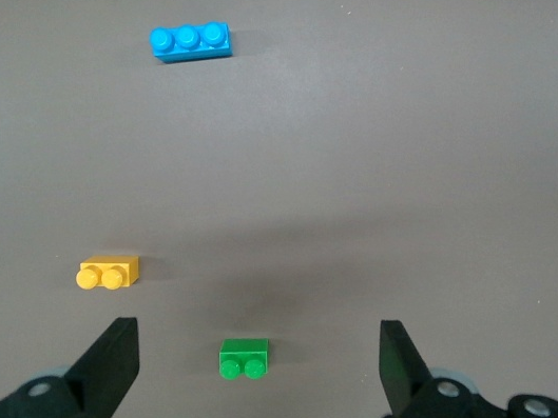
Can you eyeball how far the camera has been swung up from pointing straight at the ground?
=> Around 9°
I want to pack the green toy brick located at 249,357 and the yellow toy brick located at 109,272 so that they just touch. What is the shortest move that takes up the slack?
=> Around 144 millimeters
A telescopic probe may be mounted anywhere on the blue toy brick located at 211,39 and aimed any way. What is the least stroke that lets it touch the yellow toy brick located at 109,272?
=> Around 255 millimeters
